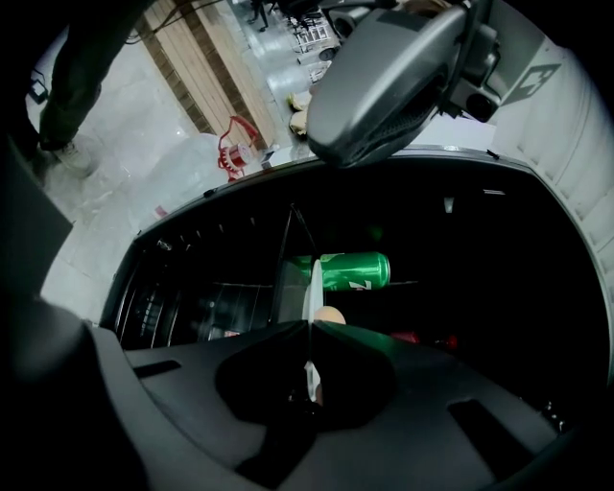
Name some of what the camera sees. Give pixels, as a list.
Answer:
- plate [313,283]
- egg [331,315]

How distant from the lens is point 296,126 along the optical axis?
1.379 meters

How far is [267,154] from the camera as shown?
55.28 inches

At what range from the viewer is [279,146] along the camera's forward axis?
4.689 feet

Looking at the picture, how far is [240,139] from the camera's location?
90.6cm

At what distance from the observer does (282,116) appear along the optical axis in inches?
48.32

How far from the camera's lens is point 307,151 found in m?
1.509

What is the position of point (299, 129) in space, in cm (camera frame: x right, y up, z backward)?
(-11.7, 134.7, -141.8)

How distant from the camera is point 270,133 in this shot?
1.148m

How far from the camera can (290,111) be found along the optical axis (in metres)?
1.428
